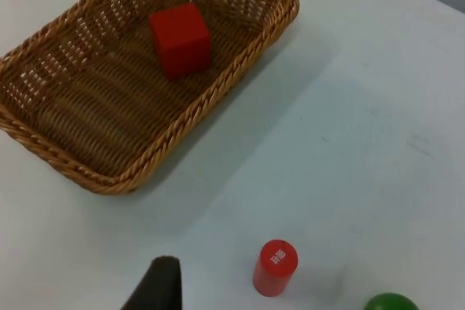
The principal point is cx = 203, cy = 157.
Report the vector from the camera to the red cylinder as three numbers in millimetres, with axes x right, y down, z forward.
(55, 80, 369)

